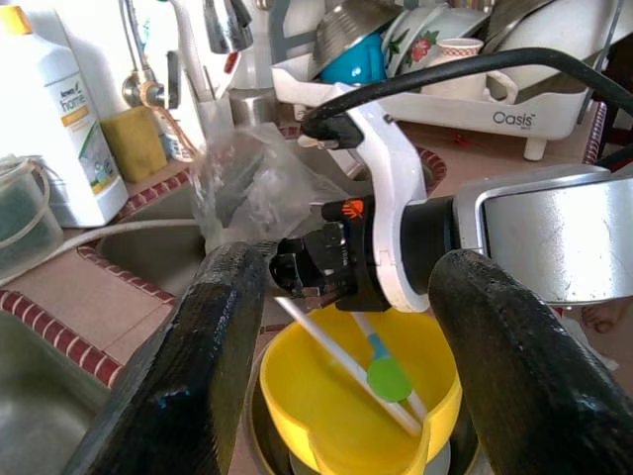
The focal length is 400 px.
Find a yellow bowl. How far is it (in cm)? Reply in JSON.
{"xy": [328, 421], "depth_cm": 23.0}
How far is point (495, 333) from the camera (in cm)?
7.1
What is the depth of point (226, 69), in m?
0.65
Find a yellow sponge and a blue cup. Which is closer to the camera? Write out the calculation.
Yellow sponge: pixel (131, 131), depth ≈ 54.8 cm
Blue cup: pixel (359, 64), depth ≈ 68.7 cm
Compare the depths: 54.8 < 68.7
Closer: yellow sponge
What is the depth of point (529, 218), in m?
0.15
